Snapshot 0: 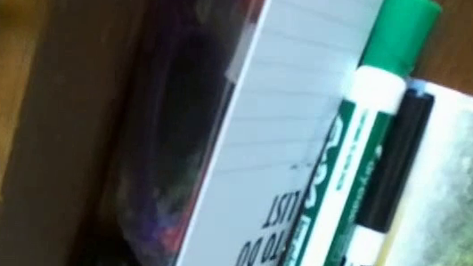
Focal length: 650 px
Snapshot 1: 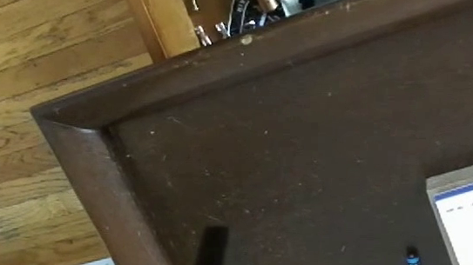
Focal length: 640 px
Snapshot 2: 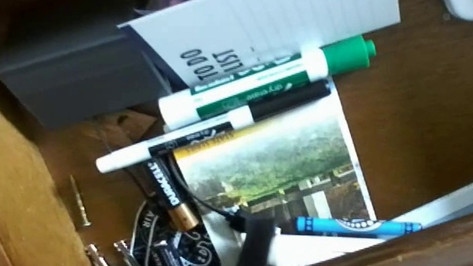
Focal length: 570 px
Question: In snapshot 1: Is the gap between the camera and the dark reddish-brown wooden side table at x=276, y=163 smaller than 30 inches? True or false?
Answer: true

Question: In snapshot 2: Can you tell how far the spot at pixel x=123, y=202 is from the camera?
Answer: 13.8 inches or so.

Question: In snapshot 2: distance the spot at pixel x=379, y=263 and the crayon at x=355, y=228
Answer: It comes to 5.0 inches.

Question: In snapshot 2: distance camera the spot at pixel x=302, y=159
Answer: 13.0 inches from the camera.

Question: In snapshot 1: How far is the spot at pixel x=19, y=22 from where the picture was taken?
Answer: About 46.9 inches from the camera.

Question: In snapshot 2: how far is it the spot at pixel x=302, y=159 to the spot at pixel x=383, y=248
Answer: They're about 5.1 inches apart.

